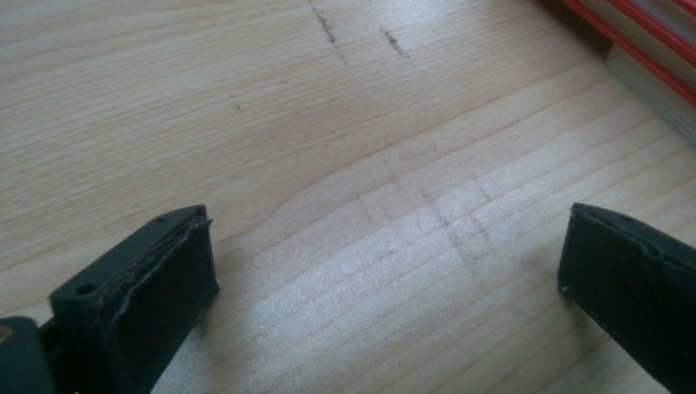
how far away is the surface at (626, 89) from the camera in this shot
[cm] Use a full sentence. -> The distance from the camera to the surface at (626, 89) is 12.7 centimeters.
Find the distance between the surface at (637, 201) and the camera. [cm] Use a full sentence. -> The image puts the surface at (637, 201) at a depth of 10.8 centimeters.
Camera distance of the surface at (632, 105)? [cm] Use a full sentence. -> The surface at (632, 105) appears at a camera distance of 12.3 centimeters.
